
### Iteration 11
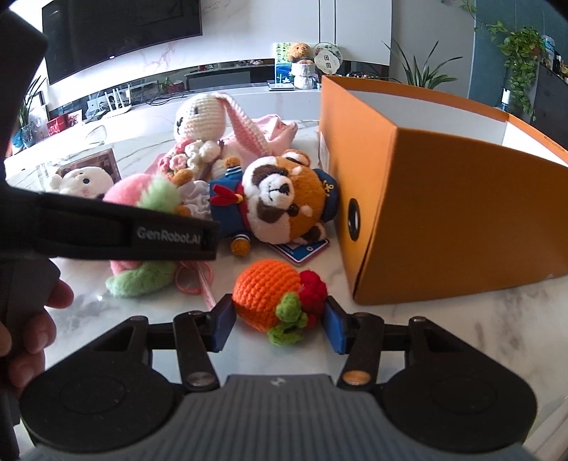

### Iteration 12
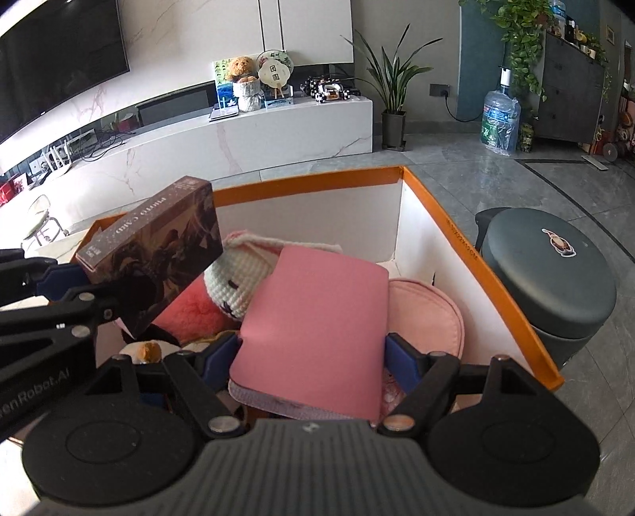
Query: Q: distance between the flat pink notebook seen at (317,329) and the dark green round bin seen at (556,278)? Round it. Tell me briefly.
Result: Looks like 14 inches.
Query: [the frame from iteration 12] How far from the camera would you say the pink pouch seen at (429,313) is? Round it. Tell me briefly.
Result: That's 7 inches.
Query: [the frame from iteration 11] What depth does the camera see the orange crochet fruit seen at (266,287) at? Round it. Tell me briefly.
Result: That's 5 inches.
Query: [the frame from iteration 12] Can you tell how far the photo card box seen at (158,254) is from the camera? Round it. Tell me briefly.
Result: The camera is 6 inches from the photo card box seen at (158,254).
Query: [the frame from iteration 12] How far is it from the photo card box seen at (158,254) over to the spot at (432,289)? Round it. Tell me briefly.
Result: Approximately 7 inches.
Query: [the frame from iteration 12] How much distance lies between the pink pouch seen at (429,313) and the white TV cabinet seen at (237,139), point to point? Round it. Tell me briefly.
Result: Just about 56 inches.
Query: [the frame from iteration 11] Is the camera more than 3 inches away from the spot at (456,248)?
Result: Yes.
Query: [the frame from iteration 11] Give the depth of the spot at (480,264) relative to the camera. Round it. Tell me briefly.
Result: 6 inches or so.
